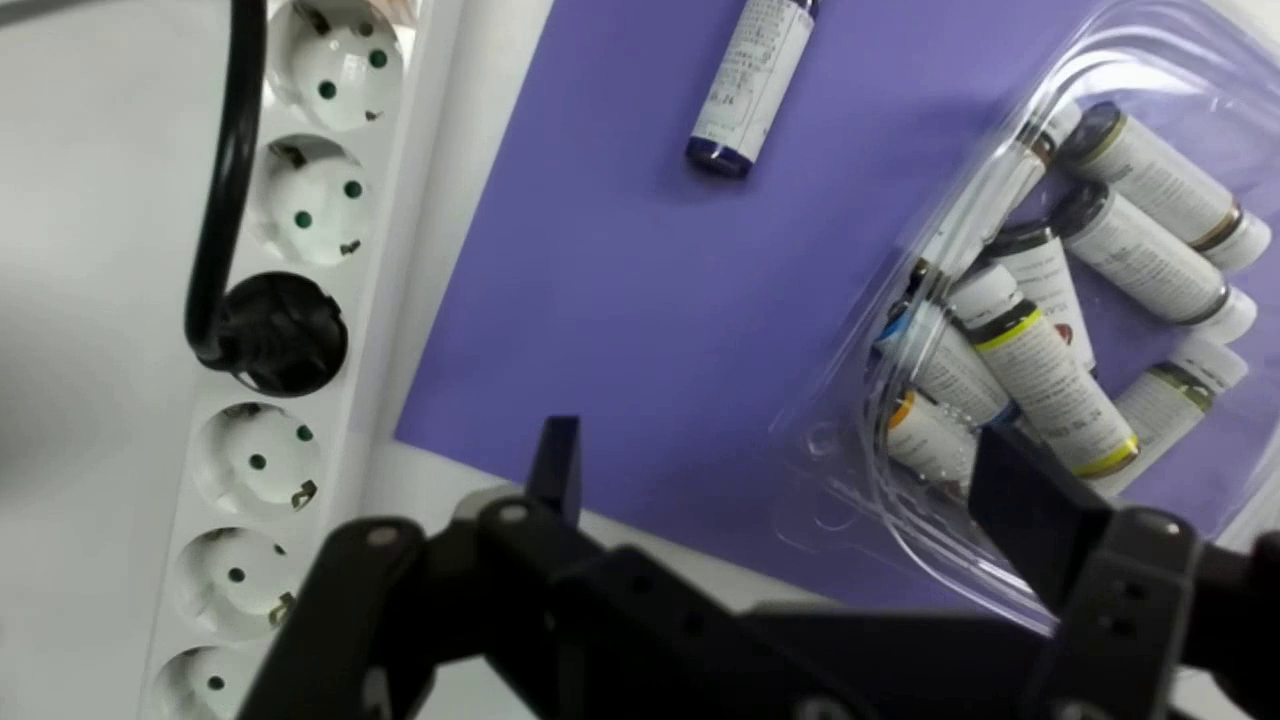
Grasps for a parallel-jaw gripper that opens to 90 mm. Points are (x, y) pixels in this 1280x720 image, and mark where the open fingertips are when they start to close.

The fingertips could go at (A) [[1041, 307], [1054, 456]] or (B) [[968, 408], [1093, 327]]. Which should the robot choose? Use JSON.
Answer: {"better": "B", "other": "too_narrow"}

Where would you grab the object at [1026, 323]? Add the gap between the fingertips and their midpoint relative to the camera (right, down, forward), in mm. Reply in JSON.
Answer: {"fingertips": [[977, 408], [1085, 331]], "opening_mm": 46, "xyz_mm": [135, 2, 256]}

